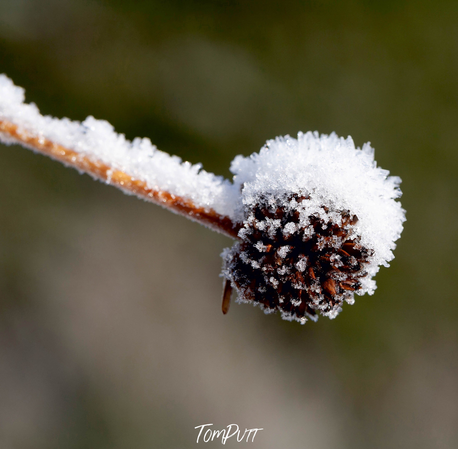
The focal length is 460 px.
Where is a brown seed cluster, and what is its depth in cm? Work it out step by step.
Location: (296, 261)
Opposite edges: (226, 255), (365, 269)
Size in pixels = √((365 - 226)² + (269 - 255)²) = 140 px
Actual size ≈ 1.5 cm
Distance from the camera = focal length × actual size / size in pixels = 460 × 1.5 / 140 = 4.9 cm
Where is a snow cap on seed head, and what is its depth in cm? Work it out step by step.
Location: (328, 184)
Opposite edges: (237, 155), (405, 217)
Size in pixels = √((405 - 237)² + (217 - 155)²) = 179 px
Actual size ≈ 1.9 cm
Distance from the camera = focal length × actual size / size in pixels = 460 × 1.9 / 179 = 4.9 cm
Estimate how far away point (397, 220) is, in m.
0.051
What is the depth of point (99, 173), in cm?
5.0
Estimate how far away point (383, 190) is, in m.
0.051
